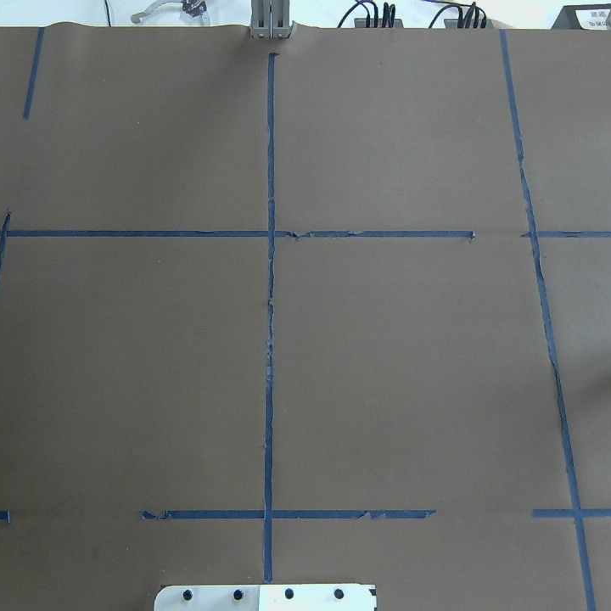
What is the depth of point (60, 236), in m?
0.892
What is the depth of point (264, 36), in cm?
101.8
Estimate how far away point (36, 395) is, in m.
0.807
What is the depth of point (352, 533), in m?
0.748
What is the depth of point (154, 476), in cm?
77.1
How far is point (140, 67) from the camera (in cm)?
101.2
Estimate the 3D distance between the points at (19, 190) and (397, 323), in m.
0.614
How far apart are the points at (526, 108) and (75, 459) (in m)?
0.880
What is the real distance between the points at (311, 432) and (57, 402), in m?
0.346
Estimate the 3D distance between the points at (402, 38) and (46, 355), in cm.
78.5
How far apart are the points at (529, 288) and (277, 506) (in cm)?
47.6
